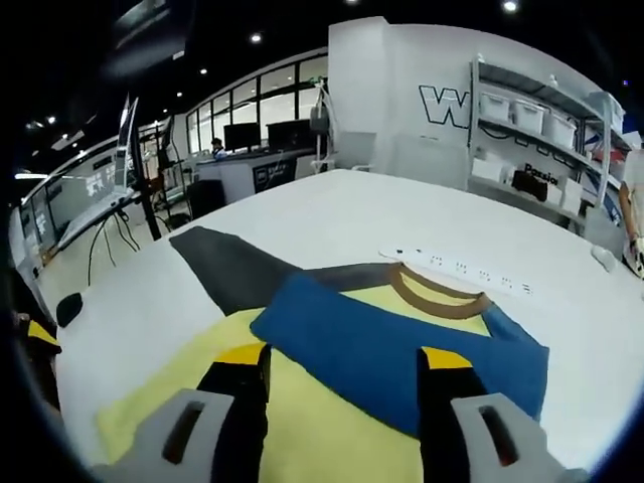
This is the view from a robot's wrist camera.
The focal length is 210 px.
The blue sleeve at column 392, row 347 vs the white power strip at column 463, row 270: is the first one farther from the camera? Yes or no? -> No.
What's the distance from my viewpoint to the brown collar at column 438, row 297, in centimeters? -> Around 22.6 centimeters.
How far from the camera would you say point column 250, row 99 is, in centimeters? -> Around 333.6 centimeters.
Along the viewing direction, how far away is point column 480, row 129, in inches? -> Around 61.7 inches.
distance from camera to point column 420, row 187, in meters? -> Around 0.689 meters.
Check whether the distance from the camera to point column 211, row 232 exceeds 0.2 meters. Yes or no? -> Yes.
